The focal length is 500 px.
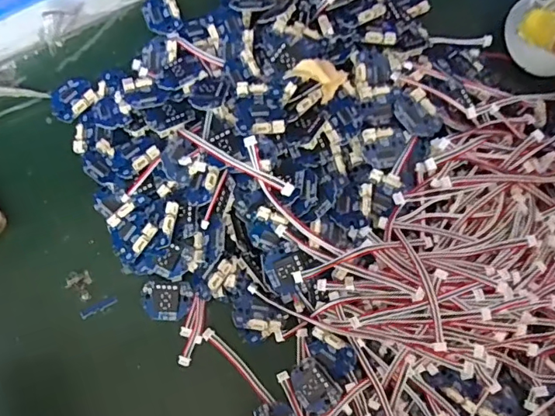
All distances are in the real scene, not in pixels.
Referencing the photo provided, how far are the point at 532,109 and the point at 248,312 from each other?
0.209 meters

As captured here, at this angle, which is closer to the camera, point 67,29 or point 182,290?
point 182,290

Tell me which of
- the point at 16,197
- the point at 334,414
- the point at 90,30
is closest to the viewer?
the point at 334,414

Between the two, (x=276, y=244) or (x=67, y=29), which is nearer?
(x=276, y=244)

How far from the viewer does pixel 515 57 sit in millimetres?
337

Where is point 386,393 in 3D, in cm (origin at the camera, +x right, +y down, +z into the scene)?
(5.8, 9.9, 26.9)

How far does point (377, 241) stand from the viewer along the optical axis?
27.7 centimetres

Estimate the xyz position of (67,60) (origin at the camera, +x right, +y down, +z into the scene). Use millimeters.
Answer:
(-136, -95, 322)

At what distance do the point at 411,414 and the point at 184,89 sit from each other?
22.8 cm

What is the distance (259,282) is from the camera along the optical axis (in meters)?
0.281

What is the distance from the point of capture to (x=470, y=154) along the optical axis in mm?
289

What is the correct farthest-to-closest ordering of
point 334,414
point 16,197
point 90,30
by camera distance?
point 90,30, point 16,197, point 334,414

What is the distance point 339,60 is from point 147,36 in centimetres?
12.5

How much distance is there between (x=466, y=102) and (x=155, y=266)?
20.4 cm

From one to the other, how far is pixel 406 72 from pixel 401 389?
18.1 centimetres

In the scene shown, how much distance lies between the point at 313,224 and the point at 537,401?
157 millimetres

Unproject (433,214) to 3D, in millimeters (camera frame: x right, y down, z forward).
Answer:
(87, 4, 289)

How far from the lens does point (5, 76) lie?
31.1 cm

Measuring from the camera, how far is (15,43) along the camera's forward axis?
32.2 cm

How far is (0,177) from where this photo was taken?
0.970ft

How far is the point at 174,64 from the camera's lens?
31.6 cm

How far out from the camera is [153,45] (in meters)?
0.324

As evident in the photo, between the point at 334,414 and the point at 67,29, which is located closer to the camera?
the point at 334,414
